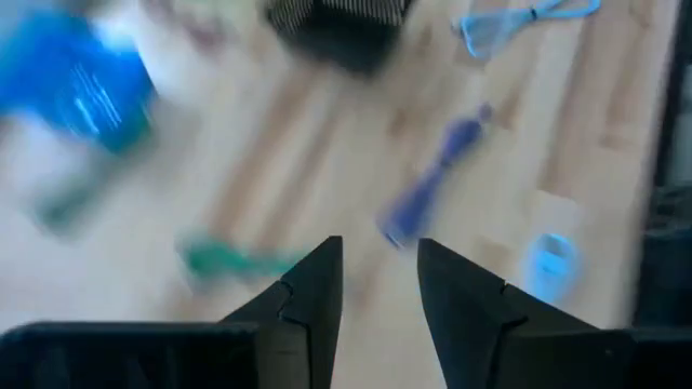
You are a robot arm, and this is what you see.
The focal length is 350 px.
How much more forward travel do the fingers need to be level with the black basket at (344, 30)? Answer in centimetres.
40.3

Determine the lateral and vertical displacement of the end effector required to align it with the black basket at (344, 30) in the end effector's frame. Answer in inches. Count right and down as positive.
-0.7, -4.1

